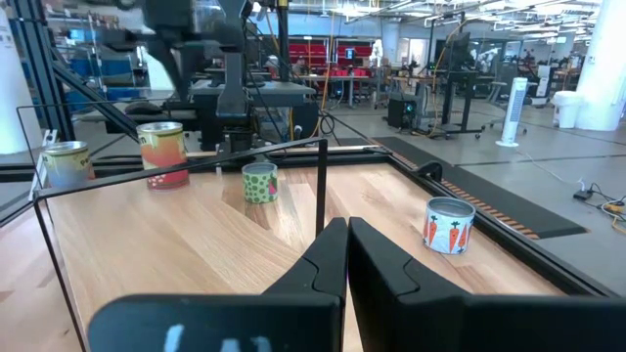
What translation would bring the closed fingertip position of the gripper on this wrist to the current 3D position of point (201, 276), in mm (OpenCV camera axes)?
(-123, 75, 198)

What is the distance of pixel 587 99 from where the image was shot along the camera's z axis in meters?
4.46

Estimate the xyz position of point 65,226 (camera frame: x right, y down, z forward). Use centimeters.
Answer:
(-32.0, 5.9, 40.0)

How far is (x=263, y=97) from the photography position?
1139mm

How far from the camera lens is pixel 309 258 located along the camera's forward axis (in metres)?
0.07

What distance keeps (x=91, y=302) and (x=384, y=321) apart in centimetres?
30.7

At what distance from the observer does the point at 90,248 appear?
0.35m

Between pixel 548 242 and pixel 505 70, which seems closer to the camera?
pixel 548 242

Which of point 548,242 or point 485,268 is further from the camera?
point 548,242

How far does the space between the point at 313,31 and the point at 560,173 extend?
11.065 feet

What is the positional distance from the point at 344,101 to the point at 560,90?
3.25 metres

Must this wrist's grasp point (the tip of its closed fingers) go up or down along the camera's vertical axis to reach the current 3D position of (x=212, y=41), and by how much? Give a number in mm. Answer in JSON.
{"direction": "up", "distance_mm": 216}

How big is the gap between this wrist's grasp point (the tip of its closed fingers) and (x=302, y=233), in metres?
0.38

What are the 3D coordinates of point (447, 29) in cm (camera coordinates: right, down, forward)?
(183.1, -212.0, 447.3)

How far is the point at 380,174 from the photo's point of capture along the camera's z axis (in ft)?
2.39

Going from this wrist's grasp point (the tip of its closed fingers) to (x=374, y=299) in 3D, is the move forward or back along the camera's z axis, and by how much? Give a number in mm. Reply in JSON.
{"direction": "back", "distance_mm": 37}

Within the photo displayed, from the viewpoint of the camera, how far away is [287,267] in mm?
324

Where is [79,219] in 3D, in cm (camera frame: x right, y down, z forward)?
(-31.2, 5.2, 41.3)

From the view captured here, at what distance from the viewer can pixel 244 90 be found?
67.7 centimetres

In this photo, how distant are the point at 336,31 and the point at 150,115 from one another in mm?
3949

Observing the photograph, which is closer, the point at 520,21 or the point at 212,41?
the point at 212,41

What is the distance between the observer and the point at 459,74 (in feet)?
14.66

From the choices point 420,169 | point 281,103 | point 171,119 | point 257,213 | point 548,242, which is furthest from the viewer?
point 548,242

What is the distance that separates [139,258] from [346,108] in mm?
4802

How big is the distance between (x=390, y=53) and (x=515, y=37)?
5.756ft

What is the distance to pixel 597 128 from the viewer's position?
4590mm

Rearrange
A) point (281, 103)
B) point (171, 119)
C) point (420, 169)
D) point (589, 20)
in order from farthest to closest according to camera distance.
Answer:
point (589, 20) > point (281, 103) > point (171, 119) > point (420, 169)
